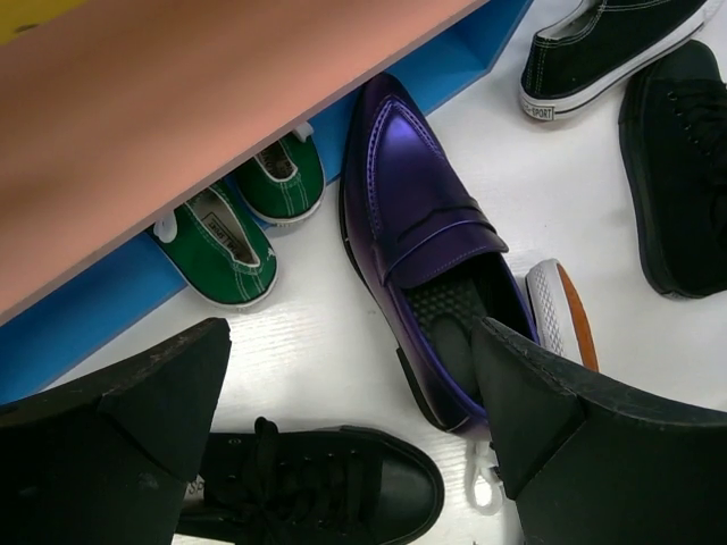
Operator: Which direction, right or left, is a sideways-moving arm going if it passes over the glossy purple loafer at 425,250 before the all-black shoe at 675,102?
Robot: right
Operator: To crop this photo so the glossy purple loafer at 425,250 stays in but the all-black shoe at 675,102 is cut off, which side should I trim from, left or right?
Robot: right
